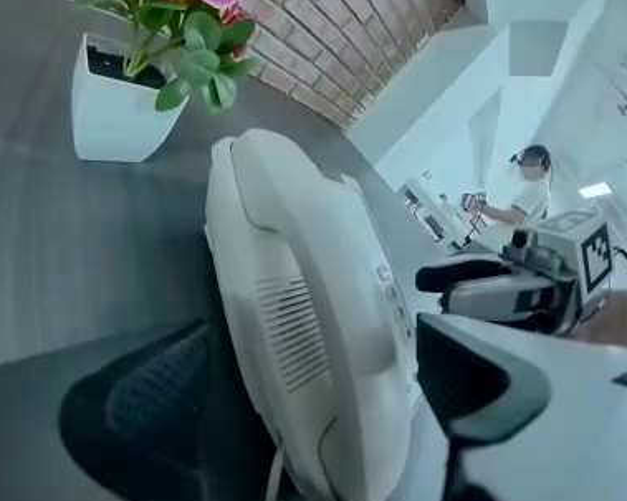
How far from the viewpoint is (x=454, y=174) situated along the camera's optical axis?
239.1cm

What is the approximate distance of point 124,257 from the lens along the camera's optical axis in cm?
12.2

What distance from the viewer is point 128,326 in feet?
0.351

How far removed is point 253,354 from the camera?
0.365 feet

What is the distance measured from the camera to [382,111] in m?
0.806

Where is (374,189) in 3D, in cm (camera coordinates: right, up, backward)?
(15.3, 14.9, -59.7)

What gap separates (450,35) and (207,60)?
0.985 metres

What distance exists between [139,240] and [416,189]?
1.684m

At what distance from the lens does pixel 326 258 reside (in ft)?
0.319

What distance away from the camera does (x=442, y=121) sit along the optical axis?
2.759 feet

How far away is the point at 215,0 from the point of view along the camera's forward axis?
0.287 feet

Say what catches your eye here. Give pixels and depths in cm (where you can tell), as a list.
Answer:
- person (530, 187)
- handset (356, 334): 9.4 cm

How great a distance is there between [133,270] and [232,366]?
78 mm

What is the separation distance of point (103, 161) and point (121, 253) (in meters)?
0.073

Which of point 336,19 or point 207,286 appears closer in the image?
point 207,286

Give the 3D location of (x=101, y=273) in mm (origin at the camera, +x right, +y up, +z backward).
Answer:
(-108, -17, -109)

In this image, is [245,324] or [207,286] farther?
[207,286]

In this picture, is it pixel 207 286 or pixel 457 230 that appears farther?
pixel 457 230
